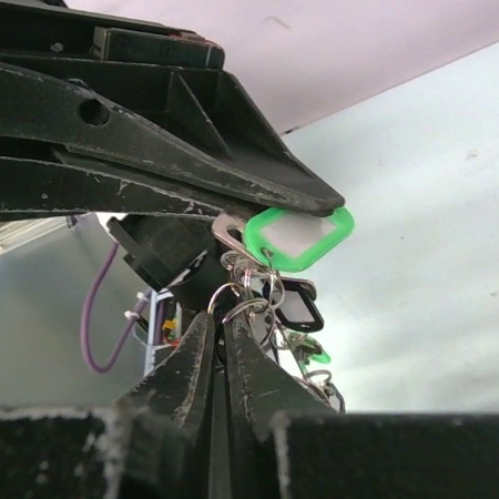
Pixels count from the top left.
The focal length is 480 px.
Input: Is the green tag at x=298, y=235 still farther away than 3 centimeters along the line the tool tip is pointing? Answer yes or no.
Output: no
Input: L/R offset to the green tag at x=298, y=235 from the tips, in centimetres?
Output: right 2.3 centimeters
